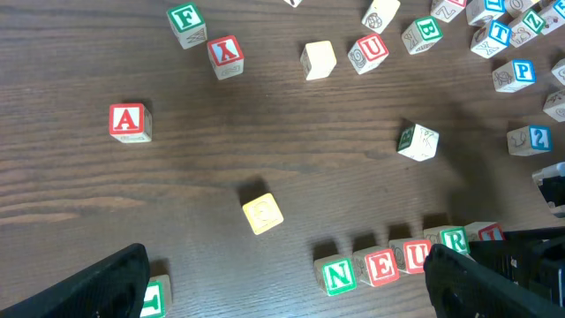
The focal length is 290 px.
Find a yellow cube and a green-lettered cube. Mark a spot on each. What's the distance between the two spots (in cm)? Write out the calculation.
Yellow cube: at (263, 215), depth ≈ 27.0 cm
Green-lettered cube: at (334, 266), depth ≈ 27.1 cm
Offset across the image ≈ 8.3 cm
Depth offset = 27.1 - 27.0 = 0.1 cm
Straight-line distance = sqrt(offset across the image^2 + depth offset^2) = sqrt(8.3^2 + 0.1^2) = 8.3 cm
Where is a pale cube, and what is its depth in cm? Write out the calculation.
Position in the image: (418, 138)
Edge pixels: (402, 136), (435, 150)
Apparent size = sqrt((435 - 402)^2 + (150 - 136)^2) = 36 px
Actual size ≈ 3.8 cm
Depth = focal length * actual size / apparent size = 290 * 3.8 / 36 = 30.6 cm
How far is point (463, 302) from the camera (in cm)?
7.2
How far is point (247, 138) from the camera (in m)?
0.31
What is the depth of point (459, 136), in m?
0.36
